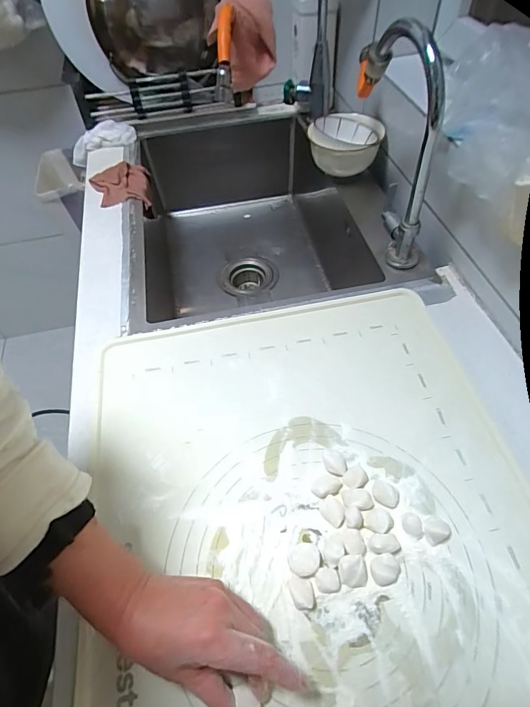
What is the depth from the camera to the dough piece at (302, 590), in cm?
37.1
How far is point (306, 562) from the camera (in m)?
0.380
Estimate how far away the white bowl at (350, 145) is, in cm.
75.0
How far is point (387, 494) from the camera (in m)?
0.415
